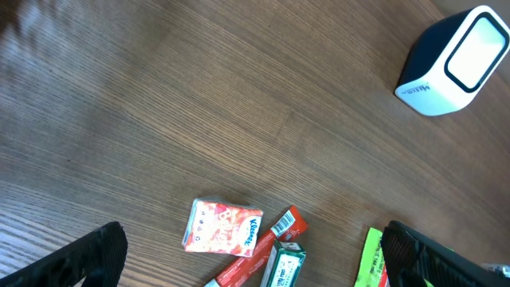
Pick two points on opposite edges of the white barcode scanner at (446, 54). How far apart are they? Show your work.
True size ≈ 10.4 cm
Endpoints: (421, 36), (485, 82)
Size in pixels = √((485 - 421)² + (82 - 36)²) = 79 px
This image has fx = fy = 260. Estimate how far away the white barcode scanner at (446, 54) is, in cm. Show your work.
Distance from the camera = focal length · true size / size in pixels = 260 · 10.4 / 79 = 34.2 cm
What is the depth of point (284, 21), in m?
0.319
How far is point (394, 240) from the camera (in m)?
0.088
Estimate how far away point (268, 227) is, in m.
0.314
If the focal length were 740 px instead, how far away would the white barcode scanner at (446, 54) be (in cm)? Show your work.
Distance from the camera = focal length · true size / size in pixels = 740 · 10.4 / 79 = 97.4 cm
